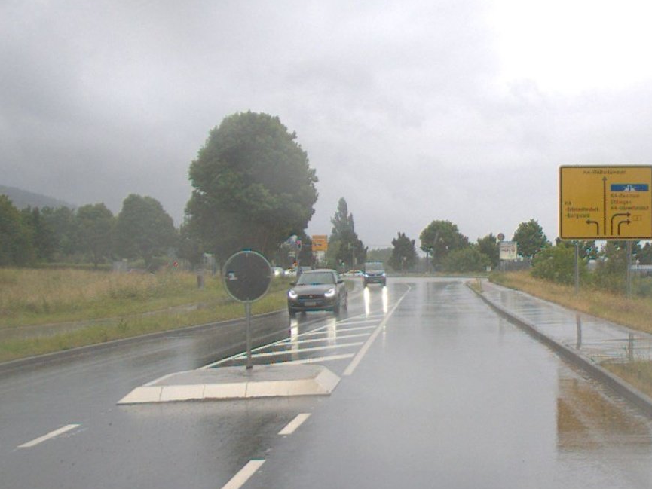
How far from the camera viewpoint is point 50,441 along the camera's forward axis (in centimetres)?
1213

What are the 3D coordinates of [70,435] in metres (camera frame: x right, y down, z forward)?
(-2.51, 1.81, 12.54)

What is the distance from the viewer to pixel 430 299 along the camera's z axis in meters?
45.9

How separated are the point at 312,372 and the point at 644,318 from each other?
1554 cm

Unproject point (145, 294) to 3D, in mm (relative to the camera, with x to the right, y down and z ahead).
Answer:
(-7228, 1962, 50835)

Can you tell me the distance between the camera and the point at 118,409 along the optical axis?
582 inches

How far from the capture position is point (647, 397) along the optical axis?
529 inches

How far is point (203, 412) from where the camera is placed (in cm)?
1483

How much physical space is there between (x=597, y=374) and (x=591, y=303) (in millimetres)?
20565

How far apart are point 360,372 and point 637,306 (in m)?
15.1

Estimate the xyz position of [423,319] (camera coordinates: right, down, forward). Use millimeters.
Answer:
(3667, 2710, 45872)

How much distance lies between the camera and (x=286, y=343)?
26.4 metres

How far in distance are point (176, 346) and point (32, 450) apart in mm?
20404

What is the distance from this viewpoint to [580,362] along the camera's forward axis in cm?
1906

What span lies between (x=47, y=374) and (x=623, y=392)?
12462 mm

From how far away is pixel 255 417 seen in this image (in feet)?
48.1

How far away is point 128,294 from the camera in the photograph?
49.1 m

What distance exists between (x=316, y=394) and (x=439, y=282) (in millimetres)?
31443
